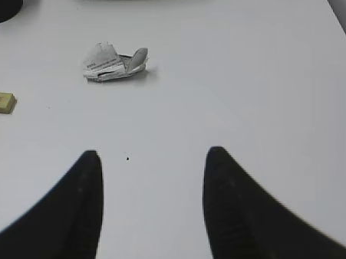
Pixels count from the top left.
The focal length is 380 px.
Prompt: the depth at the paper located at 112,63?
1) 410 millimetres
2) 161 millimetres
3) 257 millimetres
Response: 1)

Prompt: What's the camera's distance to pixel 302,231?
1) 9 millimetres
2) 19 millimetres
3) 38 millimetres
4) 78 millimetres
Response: 4)

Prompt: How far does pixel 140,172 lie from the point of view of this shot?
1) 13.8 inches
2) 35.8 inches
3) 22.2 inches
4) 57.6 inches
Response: 1)

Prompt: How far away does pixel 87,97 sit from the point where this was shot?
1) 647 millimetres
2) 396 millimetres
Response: 2)

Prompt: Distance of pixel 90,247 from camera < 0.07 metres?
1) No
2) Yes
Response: 1)

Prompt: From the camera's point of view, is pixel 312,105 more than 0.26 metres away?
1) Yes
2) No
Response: 1)

